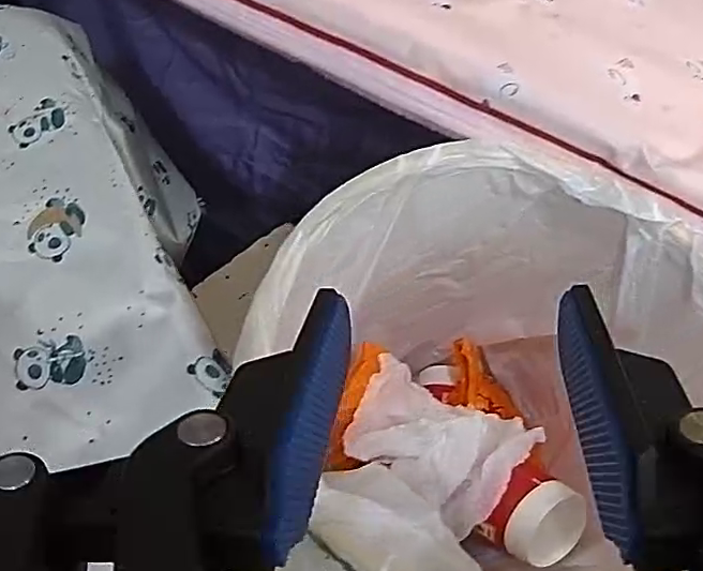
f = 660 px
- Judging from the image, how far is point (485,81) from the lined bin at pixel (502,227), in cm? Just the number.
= 9.0
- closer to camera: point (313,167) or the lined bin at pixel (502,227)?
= lined bin at pixel (502,227)
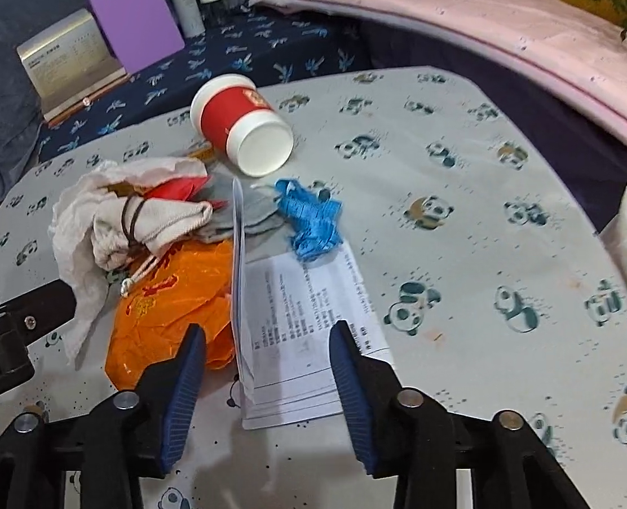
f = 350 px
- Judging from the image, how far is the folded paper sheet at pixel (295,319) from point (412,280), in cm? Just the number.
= 7.4
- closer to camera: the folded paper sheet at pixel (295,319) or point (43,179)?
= folded paper sheet at pixel (295,319)
